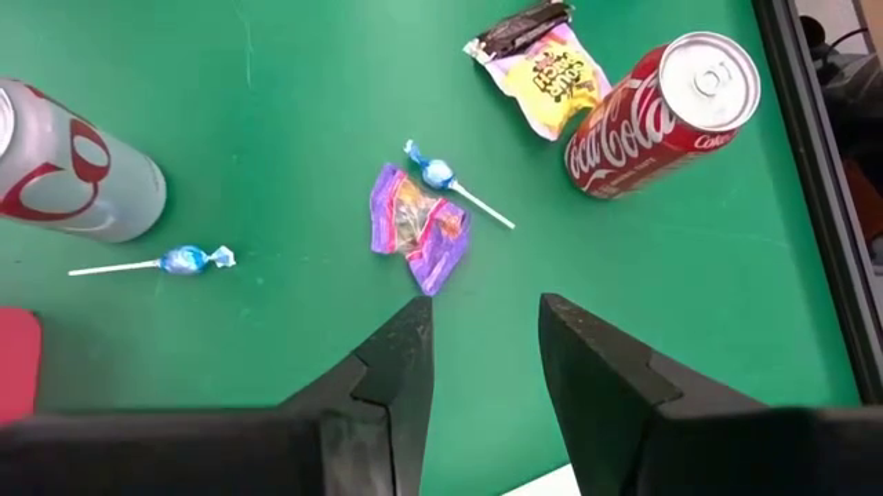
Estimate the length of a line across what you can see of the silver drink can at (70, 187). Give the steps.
Physical span ≈ 6.2 cm
Opposite edges: (60, 230), (88, 121)
Apparent span = √((88 − 60)² + (230 − 121)²) = 113 px
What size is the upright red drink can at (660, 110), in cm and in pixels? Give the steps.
Physical span ≈ 12.2 cm
Opposite edges: (564, 157), (754, 65)
Apparent span = √((754 − 564)² + (157 − 65)²) = 211 px
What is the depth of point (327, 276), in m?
0.312
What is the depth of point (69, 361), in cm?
28.9
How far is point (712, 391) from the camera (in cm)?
6.1
